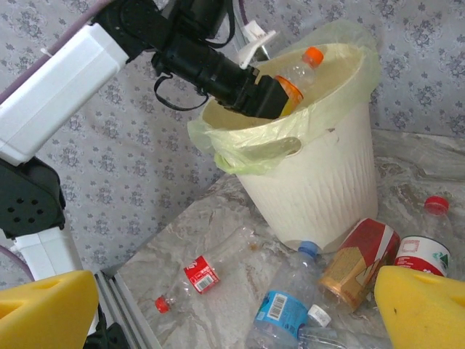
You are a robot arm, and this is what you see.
> The orange-labelled bottle at <300, 73> is the target. How far do I shift sideways and vertically to align? I need it in m. Leave out the unit. Use signs: + is right and up.
[0.105, 0.027]
> Along the approach direction, how far must the gripper still advance to reach the orange-labelled bottle at <300, 73>? I need it in m. Leave out the unit.
0.397
